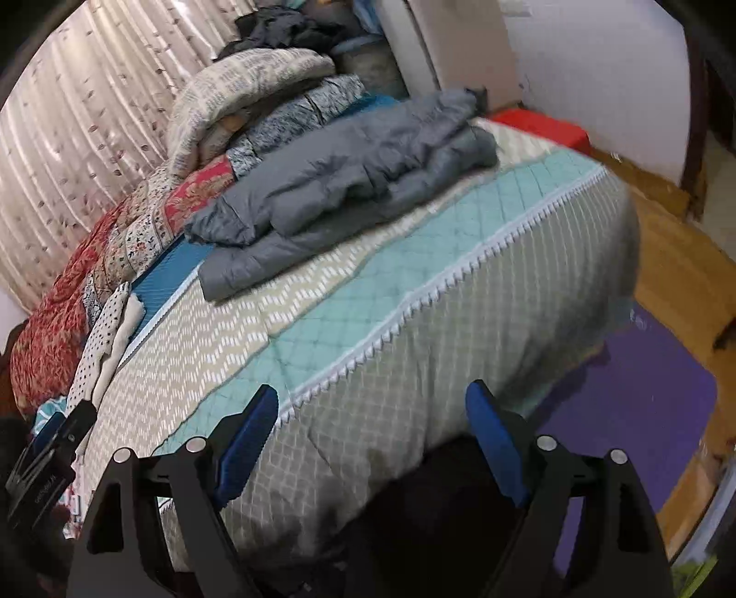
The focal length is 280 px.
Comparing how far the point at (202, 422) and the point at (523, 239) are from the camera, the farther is the point at (202, 422).
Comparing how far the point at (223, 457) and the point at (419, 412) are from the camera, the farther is the point at (419, 412).
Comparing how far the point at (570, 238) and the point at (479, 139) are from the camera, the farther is the point at (479, 139).
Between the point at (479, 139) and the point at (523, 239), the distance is 0.157 m.
